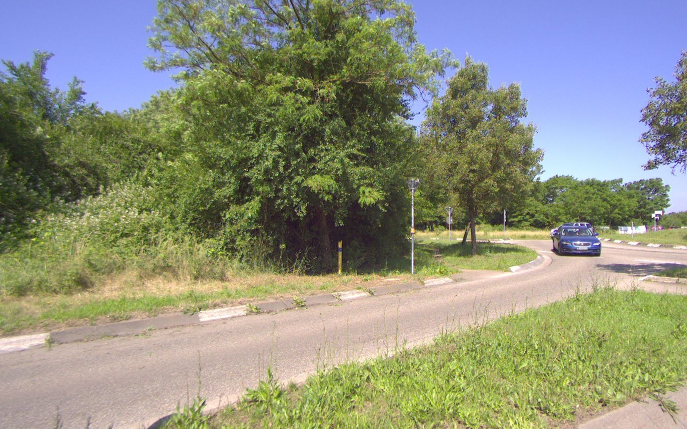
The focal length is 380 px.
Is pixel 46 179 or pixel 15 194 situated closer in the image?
pixel 15 194

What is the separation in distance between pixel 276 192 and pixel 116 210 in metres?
5.13

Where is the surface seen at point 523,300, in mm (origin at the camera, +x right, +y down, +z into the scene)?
(3526, 1619, 7501)

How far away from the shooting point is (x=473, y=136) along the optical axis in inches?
706

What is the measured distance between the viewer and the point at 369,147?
1192 cm

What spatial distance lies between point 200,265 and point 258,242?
1.73 metres

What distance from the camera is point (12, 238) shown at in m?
9.95

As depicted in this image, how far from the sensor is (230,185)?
1040 centimetres

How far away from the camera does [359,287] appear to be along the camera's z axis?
9.01 meters

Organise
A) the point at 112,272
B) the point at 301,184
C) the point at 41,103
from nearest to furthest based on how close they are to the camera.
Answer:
the point at 112,272 → the point at 301,184 → the point at 41,103

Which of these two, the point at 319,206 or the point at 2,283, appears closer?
the point at 2,283

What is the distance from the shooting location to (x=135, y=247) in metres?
11.0

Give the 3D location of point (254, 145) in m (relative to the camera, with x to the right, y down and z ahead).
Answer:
(-2.26, -1.68, 9.82)

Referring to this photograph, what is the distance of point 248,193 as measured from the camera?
10670mm

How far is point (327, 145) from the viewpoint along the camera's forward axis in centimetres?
1008

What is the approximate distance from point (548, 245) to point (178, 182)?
21339 millimetres

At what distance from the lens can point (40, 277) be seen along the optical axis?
7.79 metres

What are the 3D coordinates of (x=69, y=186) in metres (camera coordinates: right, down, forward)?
(-11.14, -1.08, 15.74)

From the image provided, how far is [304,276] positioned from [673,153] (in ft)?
34.2

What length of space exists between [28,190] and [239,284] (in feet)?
26.5

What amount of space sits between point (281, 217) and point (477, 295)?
6.24 metres

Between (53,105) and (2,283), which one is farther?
(53,105)

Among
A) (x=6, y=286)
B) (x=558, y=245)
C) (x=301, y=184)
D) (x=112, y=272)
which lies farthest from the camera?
(x=558, y=245)
